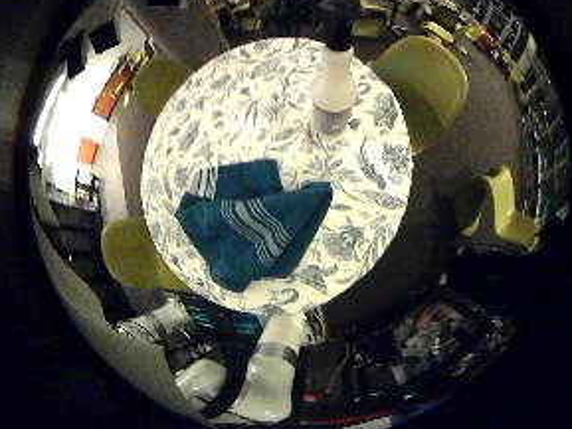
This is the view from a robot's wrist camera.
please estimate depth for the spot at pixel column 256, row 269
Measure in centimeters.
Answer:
Somewhere near 25.6 centimeters.
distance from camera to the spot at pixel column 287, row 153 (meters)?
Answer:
It's about 0.325 meters away.
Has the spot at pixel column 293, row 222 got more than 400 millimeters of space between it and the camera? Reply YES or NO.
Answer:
NO
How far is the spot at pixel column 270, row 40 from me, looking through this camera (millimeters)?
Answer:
Its depth is about 312 millimeters.
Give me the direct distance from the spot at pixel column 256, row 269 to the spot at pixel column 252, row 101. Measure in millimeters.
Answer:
Approximately 419 millimeters.
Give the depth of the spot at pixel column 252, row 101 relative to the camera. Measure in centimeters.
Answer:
Maybe 33.8 centimeters.
